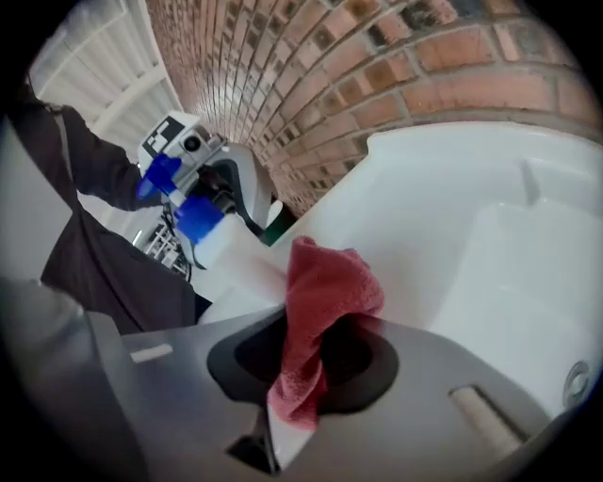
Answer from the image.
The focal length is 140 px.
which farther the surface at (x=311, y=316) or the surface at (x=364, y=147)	The surface at (x=364, y=147)
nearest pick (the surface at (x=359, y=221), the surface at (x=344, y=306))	The surface at (x=344, y=306)
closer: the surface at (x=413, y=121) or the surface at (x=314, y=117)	The surface at (x=413, y=121)
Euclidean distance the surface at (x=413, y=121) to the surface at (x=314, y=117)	0.263 metres
